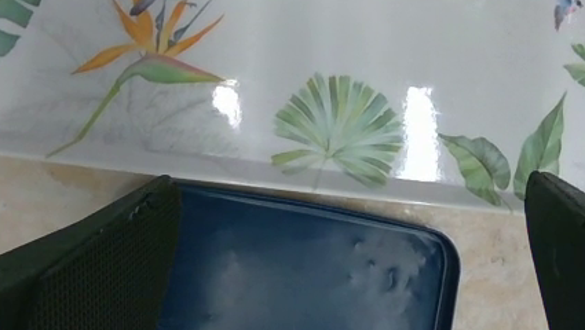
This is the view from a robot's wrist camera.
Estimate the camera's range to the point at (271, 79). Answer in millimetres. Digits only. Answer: 313
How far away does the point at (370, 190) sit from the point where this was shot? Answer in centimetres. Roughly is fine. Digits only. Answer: 32
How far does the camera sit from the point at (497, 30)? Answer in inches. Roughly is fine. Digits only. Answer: 13
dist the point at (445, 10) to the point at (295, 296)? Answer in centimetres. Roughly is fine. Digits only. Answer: 18
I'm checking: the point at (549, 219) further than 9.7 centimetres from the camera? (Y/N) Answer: Y
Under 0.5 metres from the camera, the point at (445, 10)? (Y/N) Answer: Y
